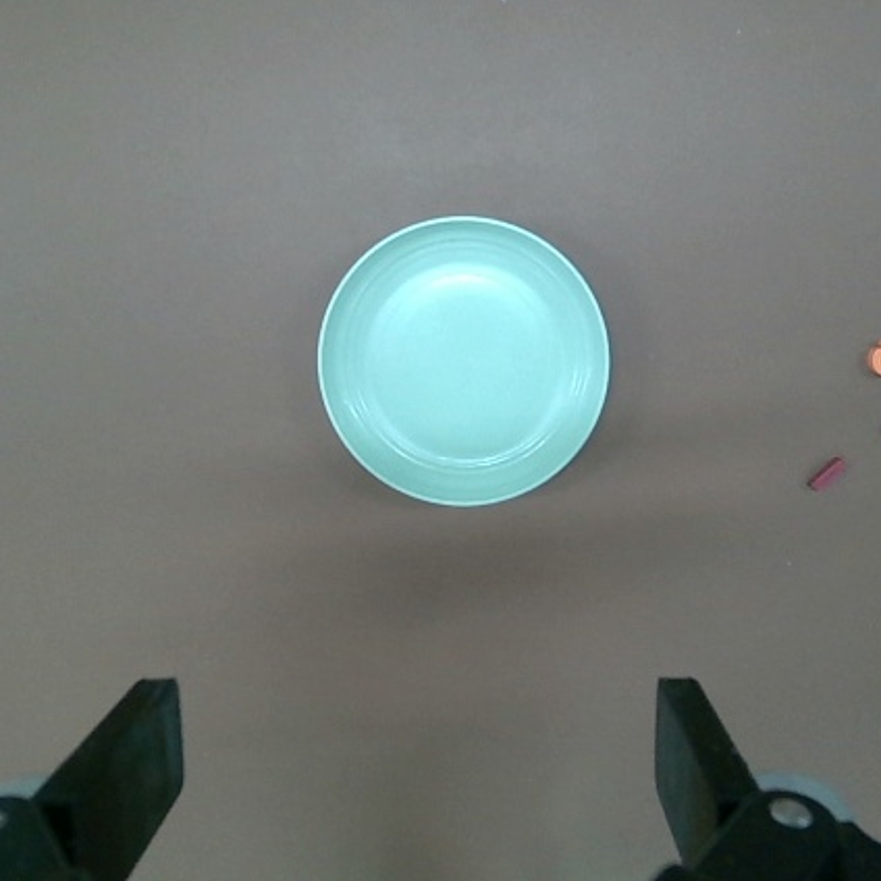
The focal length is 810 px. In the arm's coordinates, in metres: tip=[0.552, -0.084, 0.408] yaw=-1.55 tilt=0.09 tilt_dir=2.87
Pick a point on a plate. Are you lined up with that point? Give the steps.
Plate: at (462, 345)
Where the gripper would land: (472, 378)
Gap right in the picture ~ -0.008 m
Gap up in the picture ~ 0.023 m
Picture right, in the arm's axes = (cos(yaw), sin(yaw)) = (cos(-1.55), sin(-1.55)) = (0.021, -1.000)
Picture up, in the arm's axes = (-sin(yaw), cos(yaw)) = (1.000, 0.021)
Move = gap right * picture right + gap up * picture up = -0.008 * (0.021, -1.000) + 0.023 * (1.000, 0.021) = (0.023, 0.008) m
Target = tip + move = (0.552, -0.084) + (0.023, 0.008) = (0.575, -0.076) m
Distance to move = sqrt(0.023**2 + 0.008**2) = 0.024 m
Lined up (within 0.02 m)? 0.024 >= 0.02, so no
